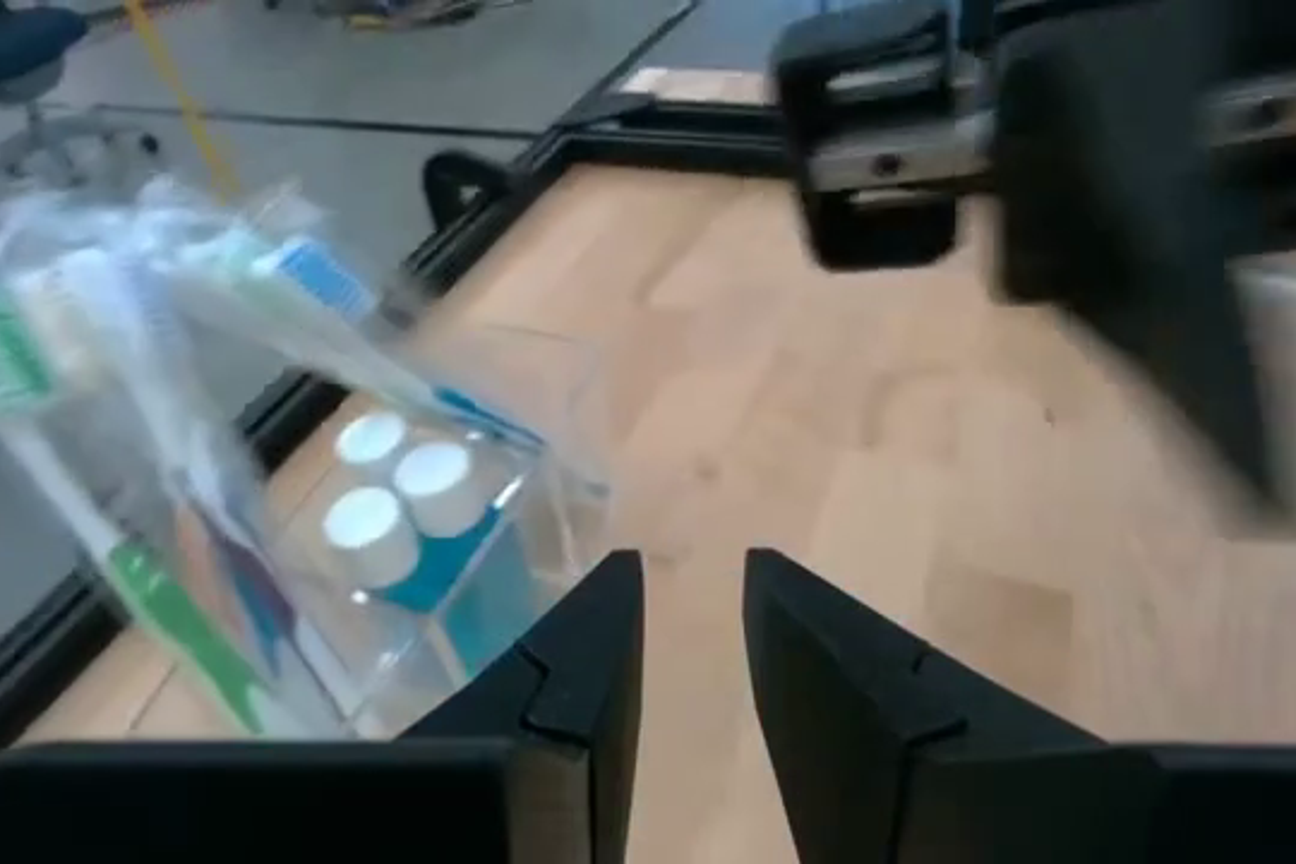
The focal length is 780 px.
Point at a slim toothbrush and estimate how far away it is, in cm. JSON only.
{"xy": [116, 303], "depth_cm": 16.9}
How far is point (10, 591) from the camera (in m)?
1.505
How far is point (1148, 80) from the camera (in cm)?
11.4
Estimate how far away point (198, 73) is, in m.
3.695
